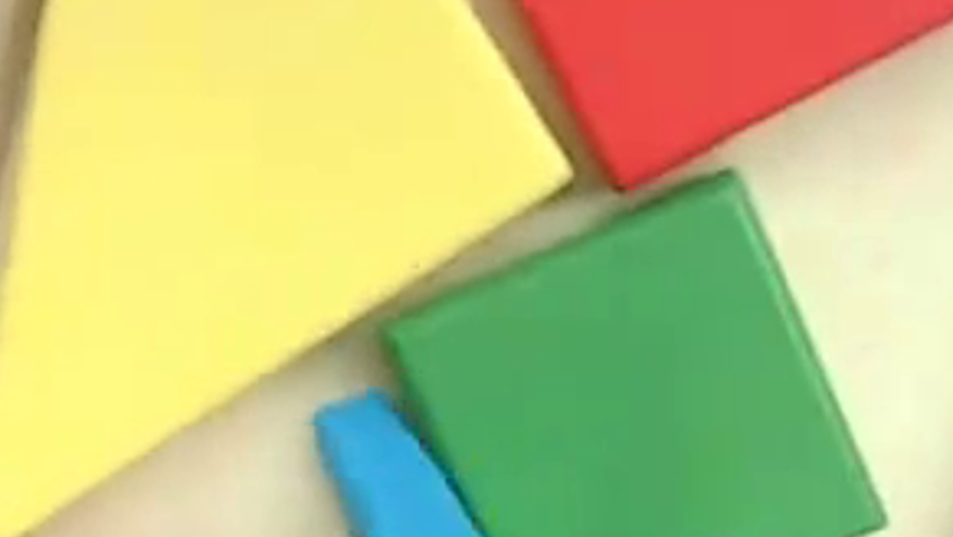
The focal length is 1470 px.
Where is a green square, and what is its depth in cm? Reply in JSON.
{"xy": [620, 401], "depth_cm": 13.2}
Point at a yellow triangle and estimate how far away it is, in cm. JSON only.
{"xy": [280, 122], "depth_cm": 12.9}
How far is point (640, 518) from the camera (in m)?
0.133
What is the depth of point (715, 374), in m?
0.131
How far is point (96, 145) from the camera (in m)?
0.131
